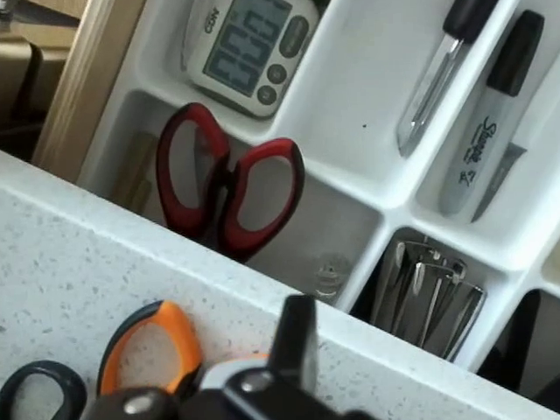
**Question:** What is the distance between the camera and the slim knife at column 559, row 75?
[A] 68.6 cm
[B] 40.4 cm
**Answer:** [B] 40.4 cm

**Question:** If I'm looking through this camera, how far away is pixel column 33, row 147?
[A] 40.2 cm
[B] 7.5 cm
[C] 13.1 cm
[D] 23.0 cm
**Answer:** [A] 40.2 cm

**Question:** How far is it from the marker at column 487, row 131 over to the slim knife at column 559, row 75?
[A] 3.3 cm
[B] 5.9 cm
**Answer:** [B] 5.9 cm

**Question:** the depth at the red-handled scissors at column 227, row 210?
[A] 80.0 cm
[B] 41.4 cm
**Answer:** [B] 41.4 cm

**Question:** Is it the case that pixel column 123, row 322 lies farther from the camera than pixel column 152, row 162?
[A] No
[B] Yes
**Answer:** [A] No

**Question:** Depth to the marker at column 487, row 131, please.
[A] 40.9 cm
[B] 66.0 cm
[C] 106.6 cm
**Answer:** [A] 40.9 cm

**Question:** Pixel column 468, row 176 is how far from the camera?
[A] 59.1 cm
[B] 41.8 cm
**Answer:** [B] 41.8 cm

